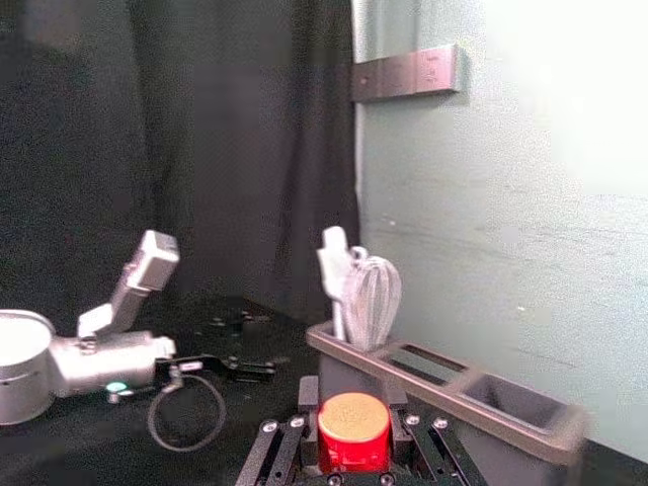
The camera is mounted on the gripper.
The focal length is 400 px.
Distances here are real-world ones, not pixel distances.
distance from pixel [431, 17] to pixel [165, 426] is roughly 0.880 metres
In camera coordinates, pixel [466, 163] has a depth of 0.823 metres.
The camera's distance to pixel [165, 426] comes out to 0.493 metres.
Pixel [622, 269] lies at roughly 0.669 metres from the camera.
